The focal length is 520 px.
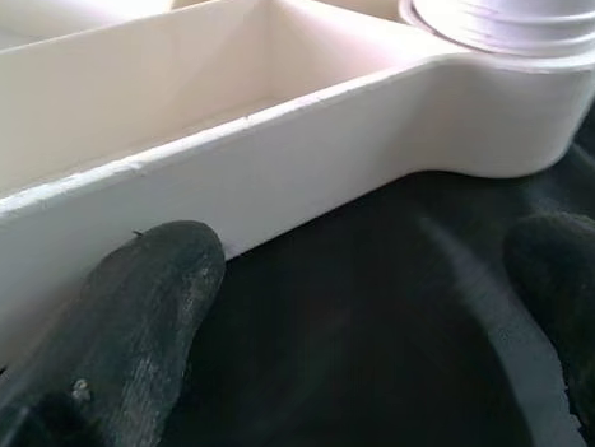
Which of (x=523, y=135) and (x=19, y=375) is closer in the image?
(x=19, y=375)

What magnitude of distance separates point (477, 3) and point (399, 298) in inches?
2.74

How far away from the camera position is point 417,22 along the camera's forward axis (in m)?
0.127

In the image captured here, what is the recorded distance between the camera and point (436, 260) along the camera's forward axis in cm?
12.1

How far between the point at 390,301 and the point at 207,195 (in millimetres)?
47

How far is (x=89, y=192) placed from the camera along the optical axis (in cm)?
7.8

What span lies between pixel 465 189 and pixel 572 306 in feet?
0.224

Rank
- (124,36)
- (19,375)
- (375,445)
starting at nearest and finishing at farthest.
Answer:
(19,375)
(375,445)
(124,36)

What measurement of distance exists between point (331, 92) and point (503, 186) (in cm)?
7.1

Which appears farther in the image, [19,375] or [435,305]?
[435,305]

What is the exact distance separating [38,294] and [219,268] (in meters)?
0.029

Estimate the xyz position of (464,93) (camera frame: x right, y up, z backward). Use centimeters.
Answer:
(4.0, 3.1, -12.1)

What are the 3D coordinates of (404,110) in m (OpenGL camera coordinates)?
(0.025, 0.026, -0.116)

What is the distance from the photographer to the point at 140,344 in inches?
2.58

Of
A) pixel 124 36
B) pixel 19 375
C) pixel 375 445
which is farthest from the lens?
pixel 124 36

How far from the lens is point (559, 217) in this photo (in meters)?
0.089

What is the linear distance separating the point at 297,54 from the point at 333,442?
102 mm

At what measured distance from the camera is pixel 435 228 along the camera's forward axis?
129mm

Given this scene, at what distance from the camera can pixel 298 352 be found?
10.4 cm

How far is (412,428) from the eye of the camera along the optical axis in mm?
93

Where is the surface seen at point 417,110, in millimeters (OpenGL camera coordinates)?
(28, 27, -120)

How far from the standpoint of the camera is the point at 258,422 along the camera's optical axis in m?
0.094
